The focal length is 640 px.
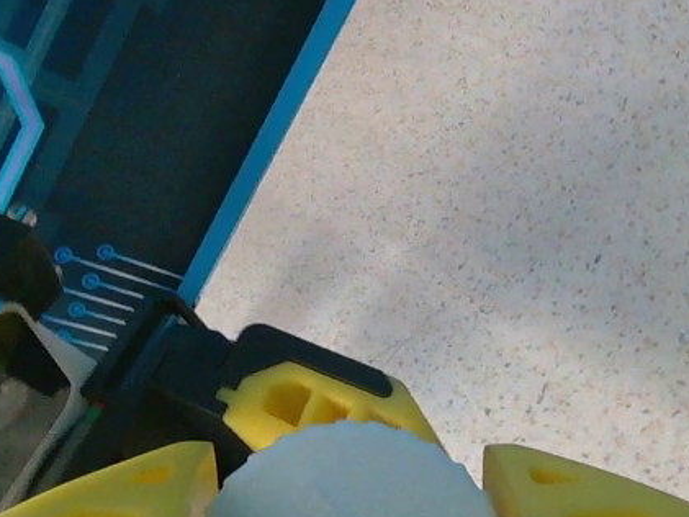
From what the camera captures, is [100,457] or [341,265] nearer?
[100,457]

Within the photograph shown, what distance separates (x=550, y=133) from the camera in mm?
400

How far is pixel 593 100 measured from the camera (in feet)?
1.257

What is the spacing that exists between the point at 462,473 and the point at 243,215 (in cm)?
61.3

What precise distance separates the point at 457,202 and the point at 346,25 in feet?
0.967

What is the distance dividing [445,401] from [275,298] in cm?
22.5

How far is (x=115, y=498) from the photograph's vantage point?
74 mm

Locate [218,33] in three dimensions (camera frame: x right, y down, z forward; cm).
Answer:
(-13.4, -23.9, 67.2)

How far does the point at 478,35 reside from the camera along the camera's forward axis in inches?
19.05

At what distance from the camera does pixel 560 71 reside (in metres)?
0.409

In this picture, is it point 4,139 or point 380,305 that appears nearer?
point 380,305

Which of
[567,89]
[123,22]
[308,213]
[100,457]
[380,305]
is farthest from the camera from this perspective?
[123,22]

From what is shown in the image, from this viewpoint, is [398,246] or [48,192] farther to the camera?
[48,192]

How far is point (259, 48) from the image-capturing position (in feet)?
2.301

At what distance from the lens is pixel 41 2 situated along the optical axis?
58.1cm

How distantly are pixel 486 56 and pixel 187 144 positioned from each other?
0.363 m

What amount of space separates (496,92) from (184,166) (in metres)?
0.385

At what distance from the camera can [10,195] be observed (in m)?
0.630

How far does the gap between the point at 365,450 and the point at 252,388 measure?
7.3 centimetres

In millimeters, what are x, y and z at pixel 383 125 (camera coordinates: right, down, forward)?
(33, -112, 537)

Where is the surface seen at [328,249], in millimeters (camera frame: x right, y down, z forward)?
(-14, -8, 538)

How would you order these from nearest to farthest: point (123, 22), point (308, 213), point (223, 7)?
point (308, 213), point (123, 22), point (223, 7)

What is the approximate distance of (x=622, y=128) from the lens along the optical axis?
361 millimetres
